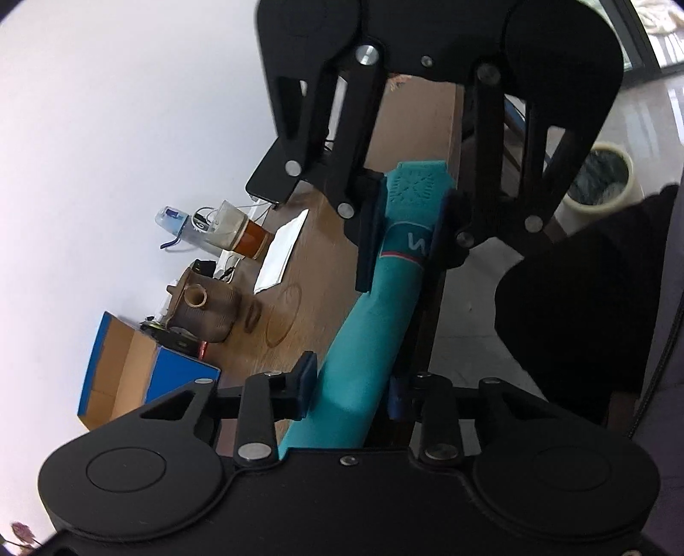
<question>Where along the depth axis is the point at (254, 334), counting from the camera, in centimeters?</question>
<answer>It's roughly 38.9 cm from the lens.</answer>
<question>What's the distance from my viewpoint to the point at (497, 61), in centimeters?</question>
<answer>Looks like 7.2 cm.</answer>
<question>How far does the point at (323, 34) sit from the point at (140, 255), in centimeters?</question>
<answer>Somewhere around 83.4 cm.</answer>
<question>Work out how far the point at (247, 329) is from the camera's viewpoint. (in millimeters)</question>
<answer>That's 421 mm.</answer>
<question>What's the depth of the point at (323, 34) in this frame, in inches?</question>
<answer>I'd say 3.3 in.</answer>
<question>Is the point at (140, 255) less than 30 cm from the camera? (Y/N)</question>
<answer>N</answer>
